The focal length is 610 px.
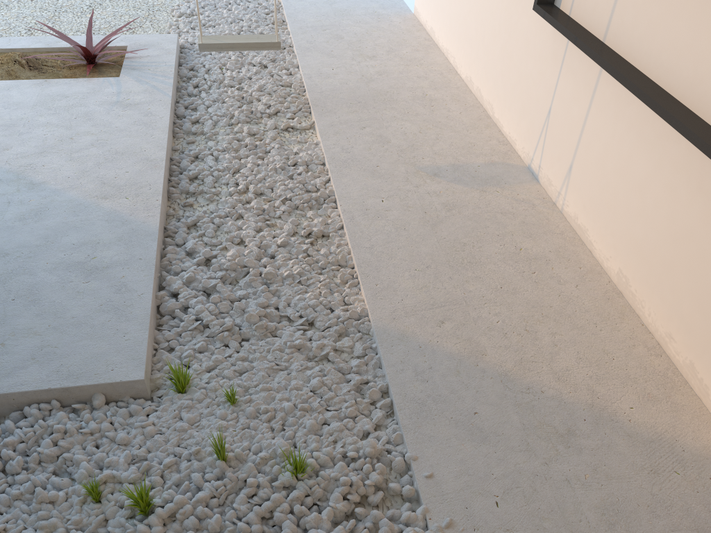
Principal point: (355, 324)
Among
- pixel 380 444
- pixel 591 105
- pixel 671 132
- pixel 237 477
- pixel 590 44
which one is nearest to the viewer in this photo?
pixel 237 477

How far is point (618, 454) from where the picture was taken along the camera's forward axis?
198cm

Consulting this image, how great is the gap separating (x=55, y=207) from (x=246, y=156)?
1.05 m

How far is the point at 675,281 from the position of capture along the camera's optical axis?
88.3 inches

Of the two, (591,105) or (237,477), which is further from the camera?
(591,105)

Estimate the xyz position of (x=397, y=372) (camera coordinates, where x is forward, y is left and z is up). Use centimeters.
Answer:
(221, -15, -17)

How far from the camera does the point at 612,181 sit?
257 cm

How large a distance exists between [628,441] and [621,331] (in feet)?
1.79

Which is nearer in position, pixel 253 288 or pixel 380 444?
pixel 380 444

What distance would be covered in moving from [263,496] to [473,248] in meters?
1.52

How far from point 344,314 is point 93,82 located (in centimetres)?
252

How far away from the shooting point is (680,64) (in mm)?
2090

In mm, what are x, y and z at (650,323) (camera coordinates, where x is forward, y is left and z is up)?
(2410, -1159, 5)

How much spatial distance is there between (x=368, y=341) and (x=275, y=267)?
1.91ft

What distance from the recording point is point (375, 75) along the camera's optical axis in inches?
165

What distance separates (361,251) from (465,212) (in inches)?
24.2

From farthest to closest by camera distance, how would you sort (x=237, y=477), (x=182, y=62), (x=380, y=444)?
(x=182, y=62)
(x=380, y=444)
(x=237, y=477)

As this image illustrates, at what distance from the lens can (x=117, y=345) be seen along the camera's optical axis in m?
2.17

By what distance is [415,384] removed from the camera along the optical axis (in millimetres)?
2167

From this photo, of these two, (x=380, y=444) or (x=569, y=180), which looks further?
(x=569, y=180)

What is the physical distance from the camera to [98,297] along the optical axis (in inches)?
92.5

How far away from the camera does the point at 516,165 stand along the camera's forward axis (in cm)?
334

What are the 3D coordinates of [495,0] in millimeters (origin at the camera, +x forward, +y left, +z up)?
(3551, -810, 1878)
